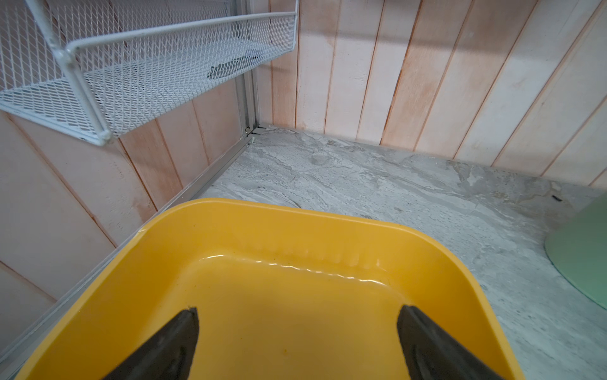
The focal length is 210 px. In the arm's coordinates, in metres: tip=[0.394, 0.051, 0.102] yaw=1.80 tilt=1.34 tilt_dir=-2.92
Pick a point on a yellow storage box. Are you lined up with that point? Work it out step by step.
Yellow storage box: at (328, 226)
Spot straight below the gripper: (294, 371)
Error right in the picture ≈ 0.028 m
Error up in the picture ≈ 0.085 m
Picture right, in the arm's axes = (cos(yaw), sin(yaw)) = (cos(1.80), sin(1.80)) = (-0.227, 0.974)
Picture up, in the arm's axes = (-sin(yaw), cos(yaw)) = (-0.974, -0.227)
Move = error right × picture right + error up × picture up = 0.028 × (-0.227, 0.974) + 0.085 × (-0.974, -0.227) = (-0.089, 0.008) m
Goal = tip + move = (0.394, 0.051) + (-0.089, 0.008) = (0.305, 0.059) m
Length of the move = √((-0.089)² + 0.008²) = 0.089 m
Lined up (within 0.02 m)? 0.089 ≥ 0.02, so no
